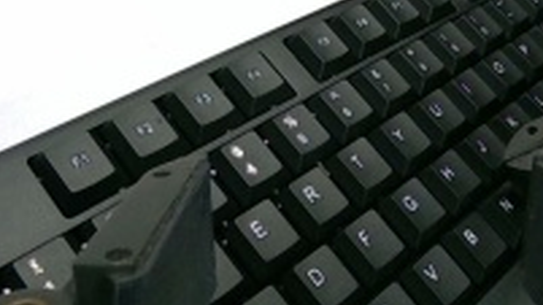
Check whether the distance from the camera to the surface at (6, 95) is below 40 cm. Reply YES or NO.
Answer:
YES
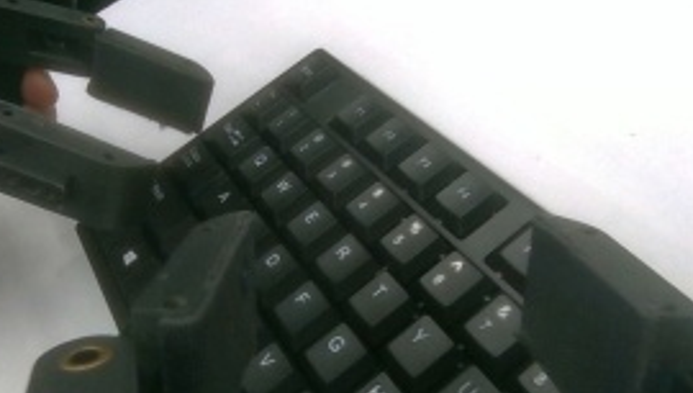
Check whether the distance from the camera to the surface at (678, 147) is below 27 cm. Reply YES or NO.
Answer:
YES
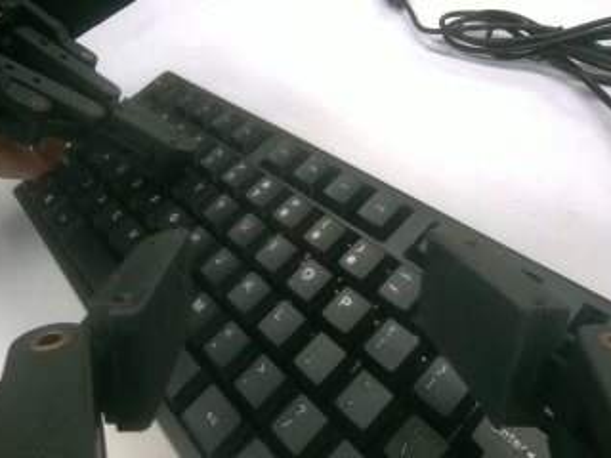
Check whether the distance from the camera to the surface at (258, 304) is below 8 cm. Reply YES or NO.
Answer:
NO
